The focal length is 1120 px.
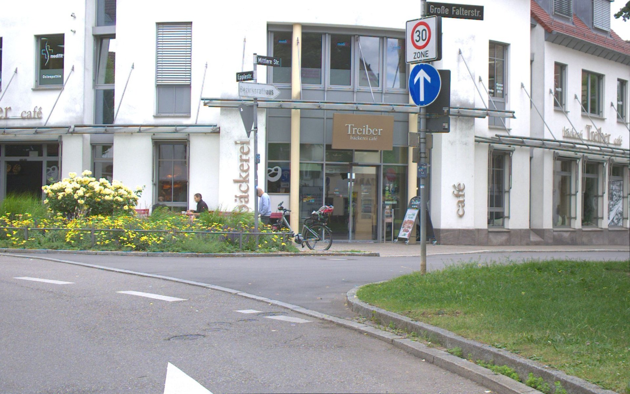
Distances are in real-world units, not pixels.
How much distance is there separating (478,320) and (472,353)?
5.06 ft

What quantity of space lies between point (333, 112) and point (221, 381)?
24558 mm

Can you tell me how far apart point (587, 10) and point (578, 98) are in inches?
182

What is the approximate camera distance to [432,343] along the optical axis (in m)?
9.72

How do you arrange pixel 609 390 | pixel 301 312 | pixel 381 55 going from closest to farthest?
pixel 609 390, pixel 301 312, pixel 381 55

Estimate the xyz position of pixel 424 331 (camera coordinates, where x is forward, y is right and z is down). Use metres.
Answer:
(10.01, 0.99, 1.23)

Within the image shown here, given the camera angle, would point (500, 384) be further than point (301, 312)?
No

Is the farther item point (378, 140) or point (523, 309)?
point (378, 140)

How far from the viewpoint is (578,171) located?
39.5 meters

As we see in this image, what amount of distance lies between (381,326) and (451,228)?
74.2 ft

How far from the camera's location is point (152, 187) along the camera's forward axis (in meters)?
26.7

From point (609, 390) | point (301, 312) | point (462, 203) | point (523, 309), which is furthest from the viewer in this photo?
point (462, 203)

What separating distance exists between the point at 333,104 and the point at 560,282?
1777 centimetres

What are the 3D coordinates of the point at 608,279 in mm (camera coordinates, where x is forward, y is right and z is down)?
(13552, 3558, 1040)

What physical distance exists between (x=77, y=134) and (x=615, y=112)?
19.9 metres

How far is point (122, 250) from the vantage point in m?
22.5

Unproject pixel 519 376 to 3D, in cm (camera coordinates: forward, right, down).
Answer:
(798, 147, 130)

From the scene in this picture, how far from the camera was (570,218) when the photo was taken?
39224mm

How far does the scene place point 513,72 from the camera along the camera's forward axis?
118 ft

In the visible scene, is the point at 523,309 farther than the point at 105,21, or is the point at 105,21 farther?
the point at 105,21

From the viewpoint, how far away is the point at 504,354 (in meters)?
8.50

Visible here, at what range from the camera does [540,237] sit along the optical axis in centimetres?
3702

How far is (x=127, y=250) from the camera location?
22.7 meters
